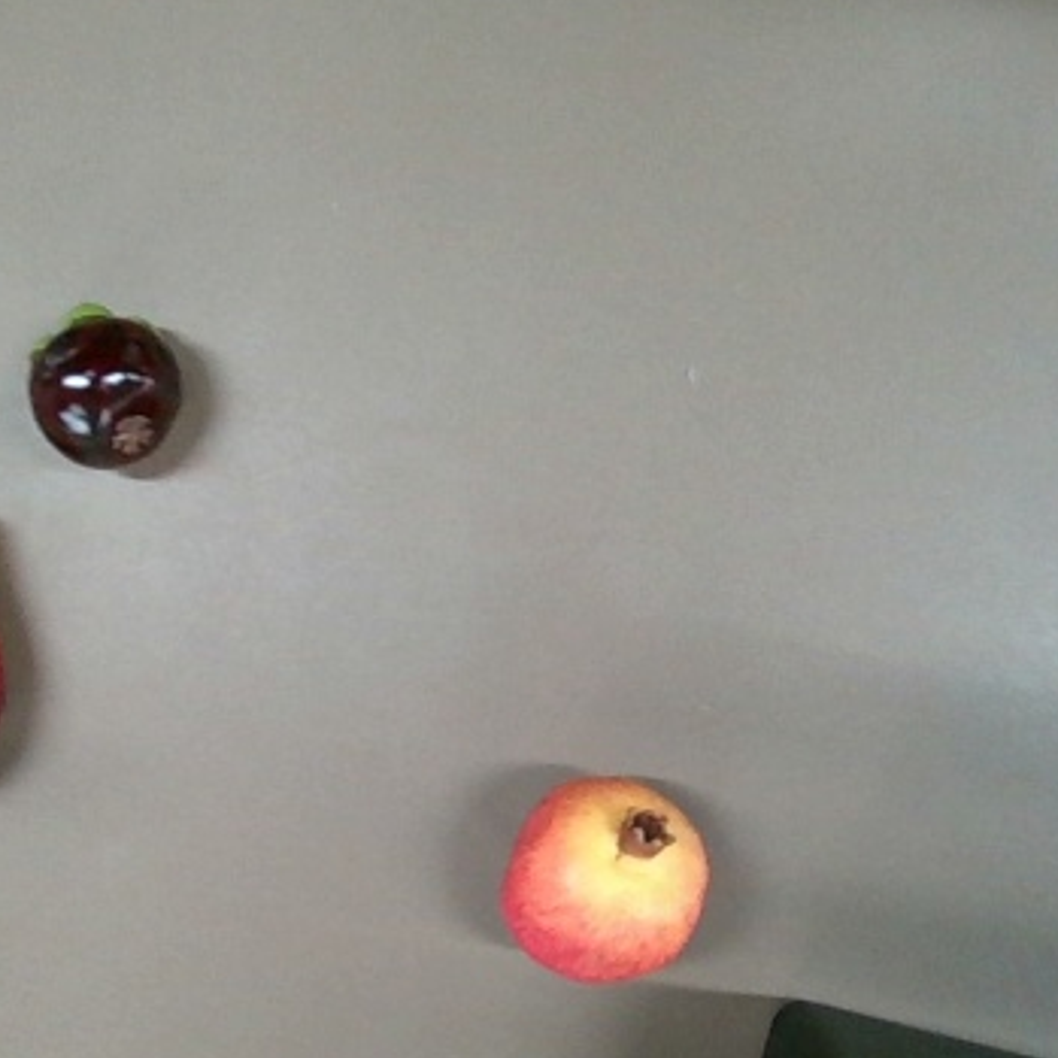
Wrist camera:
Distance from the dark purple fruit at column 107, row 386 to the apple at column 604, row 883 (millimetres)? Roughly is fine. Answer in a sentence. Answer: The Euclidean distance from the apple at column 604, row 883 to the dark purple fruit at column 107, row 386 measures 267 millimetres.
teleop here, will the dark purple fruit fit between the pads at 100 millimetres open? Answer: yes
how wide the apple at column 604, row 883 is (millimetres)? Roughly is fine. Answer in a sentence. Answer: The width across the apple at column 604, row 883 works out to 70 millimetres.
